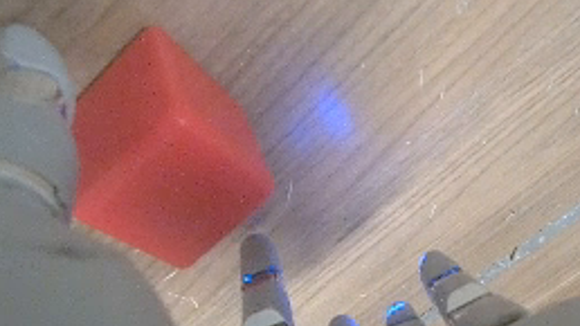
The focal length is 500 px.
Prompt: Compute the norm of the vector from point column 261, row 140 to point column 151, row 16. I need it in cm. Answer in JSON.
Response: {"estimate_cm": 5.7}

Prompt: Can you see whether point column 300, row 243 or point column 542, row 268 is farther from the camera? Answer in JSON.
Response: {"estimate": "point column 542, row 268"}

Prompt: Estimate the camera's range to point column 457, row 196. I need it in cm. Answer in JSON.
Response: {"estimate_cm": 25.8}

Prompt: Tell me which of point column 268, row 104 and point column 151, row 16 is more distant from the lens. Answer in JSON.
Response: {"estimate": "point column 268, row 104"}

Prompt: How far does point column 261, row 140 lie from the point of view of this shot? I need it in cm. Answer in JSON.
Response: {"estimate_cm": 19.3}

Prompt: Guess how far point column 198, row 297 is from the lens. I need it in cm. Answer in JSON.
Response: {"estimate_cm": 23.7}

